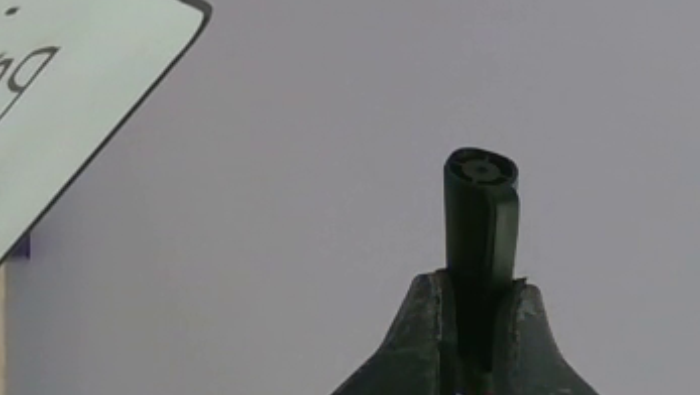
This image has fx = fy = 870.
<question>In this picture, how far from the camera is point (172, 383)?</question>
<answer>Maybe 78.5 cm.</answer>
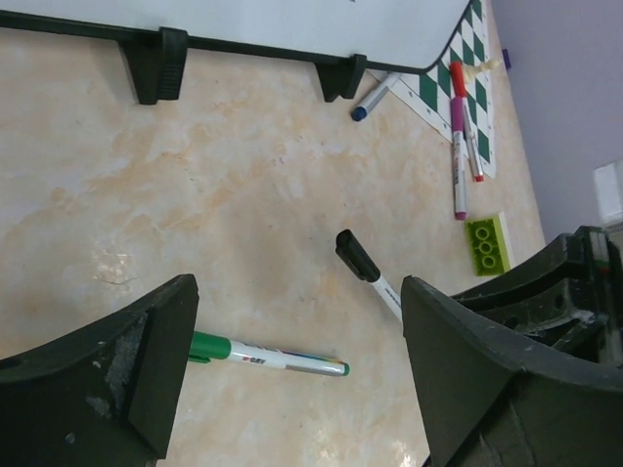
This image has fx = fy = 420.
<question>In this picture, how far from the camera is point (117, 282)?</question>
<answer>Maybe 18.2 cm.</answer>
